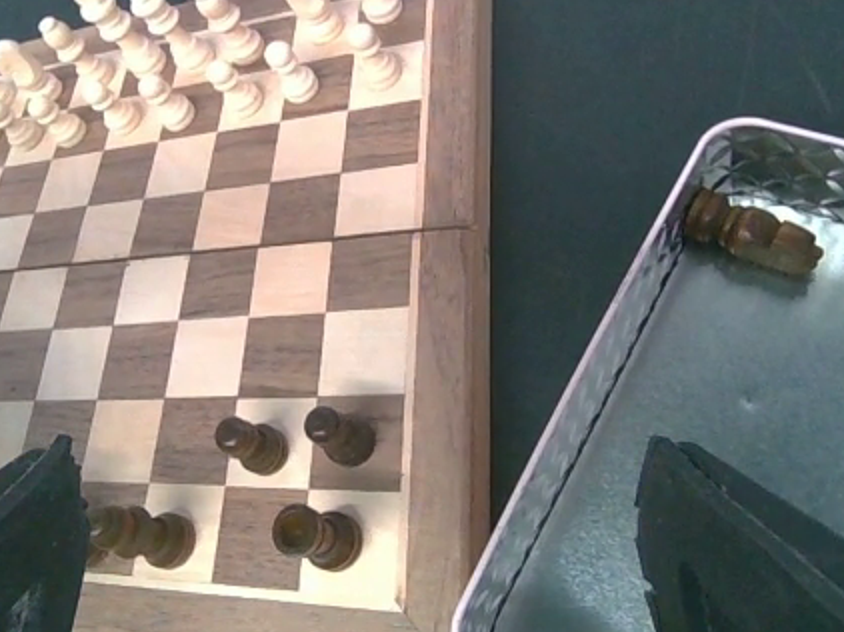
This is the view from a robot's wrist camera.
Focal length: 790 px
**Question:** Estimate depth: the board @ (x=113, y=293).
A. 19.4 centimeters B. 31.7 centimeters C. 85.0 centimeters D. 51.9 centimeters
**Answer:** B

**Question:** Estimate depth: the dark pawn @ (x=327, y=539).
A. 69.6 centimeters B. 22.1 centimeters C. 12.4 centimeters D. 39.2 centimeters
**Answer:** B

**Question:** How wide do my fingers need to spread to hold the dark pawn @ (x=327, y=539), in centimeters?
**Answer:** 1.3 centimeters.

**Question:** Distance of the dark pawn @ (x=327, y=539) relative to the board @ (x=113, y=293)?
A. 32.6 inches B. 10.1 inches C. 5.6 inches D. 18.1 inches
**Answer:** C

